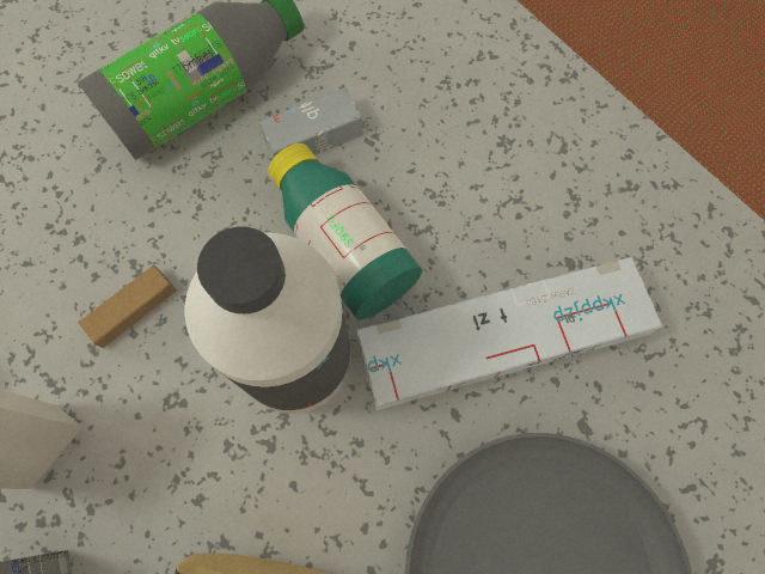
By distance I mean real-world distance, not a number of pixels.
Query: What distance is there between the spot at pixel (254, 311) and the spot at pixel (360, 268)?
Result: ~0.116 m.
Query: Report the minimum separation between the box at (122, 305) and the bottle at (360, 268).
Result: ~0.079 m.
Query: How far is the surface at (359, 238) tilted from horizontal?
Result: ~1 deg.
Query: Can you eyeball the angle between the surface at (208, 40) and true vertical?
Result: ~70 deg.
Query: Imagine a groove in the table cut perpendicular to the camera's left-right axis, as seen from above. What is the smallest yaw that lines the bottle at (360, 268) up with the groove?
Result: ~36 deg.
